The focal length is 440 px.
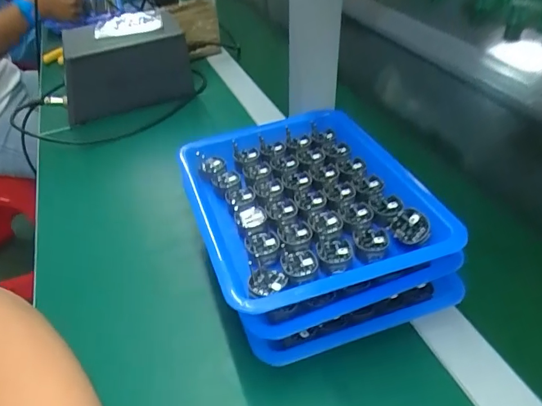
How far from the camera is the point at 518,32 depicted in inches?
35.57

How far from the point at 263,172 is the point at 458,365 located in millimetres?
220

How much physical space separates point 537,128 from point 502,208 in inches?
11.93

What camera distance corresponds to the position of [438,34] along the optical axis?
1166 millimetres

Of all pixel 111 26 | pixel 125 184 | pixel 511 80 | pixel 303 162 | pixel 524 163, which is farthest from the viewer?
pixel 524 163

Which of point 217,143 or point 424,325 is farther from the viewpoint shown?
point 217,143

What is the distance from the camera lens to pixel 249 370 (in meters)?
0.33

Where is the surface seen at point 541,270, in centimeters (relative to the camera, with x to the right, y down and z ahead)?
(61.6, 15.4, 105.7)

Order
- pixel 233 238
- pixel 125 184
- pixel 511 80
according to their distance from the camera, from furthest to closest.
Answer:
1. pixel 511 80
2. pixel 125 184
3. pixel 233 238

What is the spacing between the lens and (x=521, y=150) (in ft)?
4.42

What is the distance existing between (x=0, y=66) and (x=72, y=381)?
39.29 inches

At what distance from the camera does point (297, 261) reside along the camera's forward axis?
0.32 meters

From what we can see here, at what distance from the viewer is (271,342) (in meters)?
0.32

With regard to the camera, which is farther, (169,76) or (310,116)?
(169,76)

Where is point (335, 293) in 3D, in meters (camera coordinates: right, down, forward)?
(0.045, 0.064, 0.316)

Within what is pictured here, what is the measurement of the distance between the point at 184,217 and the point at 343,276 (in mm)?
216

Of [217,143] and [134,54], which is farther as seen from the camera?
[134,54]

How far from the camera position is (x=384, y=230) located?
33.8cm

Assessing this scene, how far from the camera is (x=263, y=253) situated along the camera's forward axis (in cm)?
32.8

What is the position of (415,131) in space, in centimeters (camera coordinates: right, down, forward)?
(45.5, -22.7, 143.4)

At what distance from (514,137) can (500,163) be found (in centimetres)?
10.8

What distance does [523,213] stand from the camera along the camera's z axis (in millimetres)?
1479

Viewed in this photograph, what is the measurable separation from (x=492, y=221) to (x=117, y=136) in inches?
51.34
